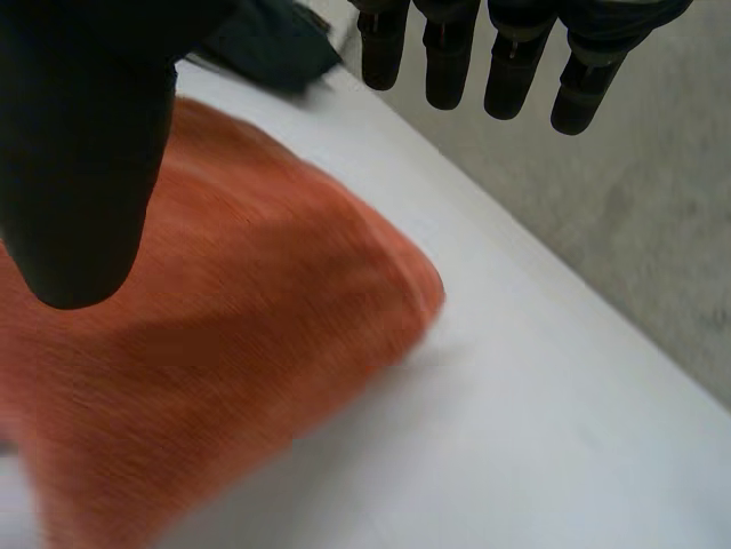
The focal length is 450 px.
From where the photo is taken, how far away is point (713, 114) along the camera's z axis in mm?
526

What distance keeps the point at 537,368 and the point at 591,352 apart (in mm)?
123

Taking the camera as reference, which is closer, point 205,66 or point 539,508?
point 539,508

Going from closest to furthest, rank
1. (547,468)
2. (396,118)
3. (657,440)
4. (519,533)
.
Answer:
(519,533) < (547,468) < (657,440) < (396,118)

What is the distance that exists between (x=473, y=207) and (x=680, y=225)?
25.2 centimetres

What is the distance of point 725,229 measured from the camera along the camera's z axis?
0.524 m

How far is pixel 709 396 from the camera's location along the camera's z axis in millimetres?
538

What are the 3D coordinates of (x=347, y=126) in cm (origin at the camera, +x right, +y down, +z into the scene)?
(-1.8, -18.7, 58.4)

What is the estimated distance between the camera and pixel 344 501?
0.596 ft

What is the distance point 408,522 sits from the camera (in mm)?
189

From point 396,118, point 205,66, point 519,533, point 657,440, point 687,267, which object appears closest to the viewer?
point 519,533

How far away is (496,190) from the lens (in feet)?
2.325

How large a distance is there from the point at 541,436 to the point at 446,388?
0.242 ft

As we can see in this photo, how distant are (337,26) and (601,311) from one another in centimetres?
68.7

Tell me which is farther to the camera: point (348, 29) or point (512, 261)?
point (348, 29)

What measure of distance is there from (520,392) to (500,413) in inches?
1.49

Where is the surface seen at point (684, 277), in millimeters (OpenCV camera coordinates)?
(400, 8, 552)

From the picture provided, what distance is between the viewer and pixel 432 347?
29.1 centimetres

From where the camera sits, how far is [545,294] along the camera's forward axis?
1.616ft

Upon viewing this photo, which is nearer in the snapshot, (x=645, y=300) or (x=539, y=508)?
(x=539, y=508)

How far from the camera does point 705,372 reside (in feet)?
1.786

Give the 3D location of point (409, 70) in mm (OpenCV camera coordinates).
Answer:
(86, -359, 803)

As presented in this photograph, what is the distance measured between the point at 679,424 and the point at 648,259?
24.0 cm
